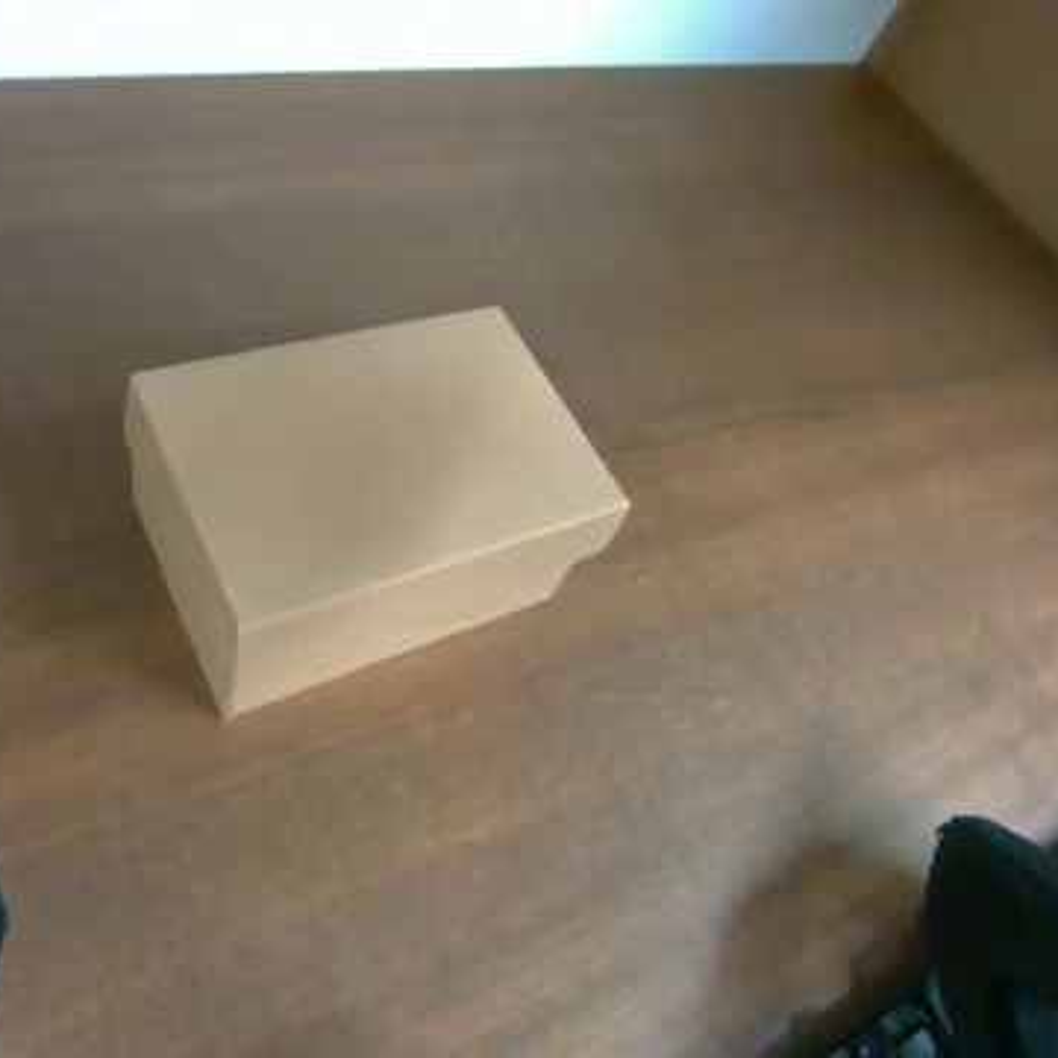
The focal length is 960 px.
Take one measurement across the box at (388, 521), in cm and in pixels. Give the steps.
Actual size ≈ 15.7 cm
Endpoints: (320, 340), (433, 639)
Apparent size = √((433 - 320)² + (639 - 340)²) = 320 px
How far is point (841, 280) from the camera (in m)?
0.801
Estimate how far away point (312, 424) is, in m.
0.431
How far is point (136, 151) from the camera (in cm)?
64.7
